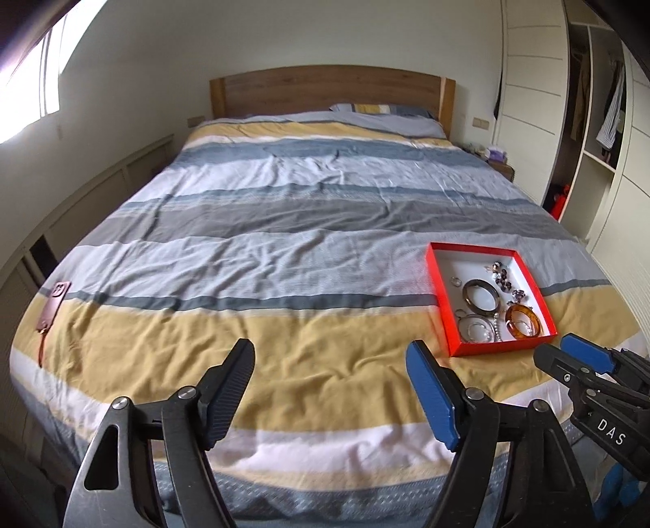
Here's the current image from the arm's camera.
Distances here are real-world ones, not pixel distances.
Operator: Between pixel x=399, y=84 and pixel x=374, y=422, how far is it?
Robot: 201.2 cm
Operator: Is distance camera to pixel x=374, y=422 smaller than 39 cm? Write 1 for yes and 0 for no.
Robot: 1
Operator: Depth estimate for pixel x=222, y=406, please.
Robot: 7.3 cm
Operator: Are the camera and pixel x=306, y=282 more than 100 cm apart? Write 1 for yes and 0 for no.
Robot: 0
